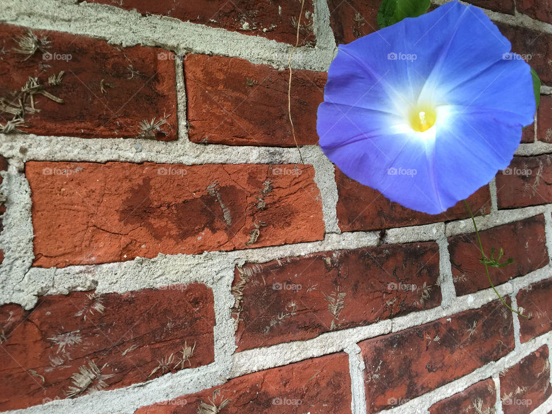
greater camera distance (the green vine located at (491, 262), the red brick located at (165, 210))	The green vine
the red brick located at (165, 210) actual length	19.0 centimeters
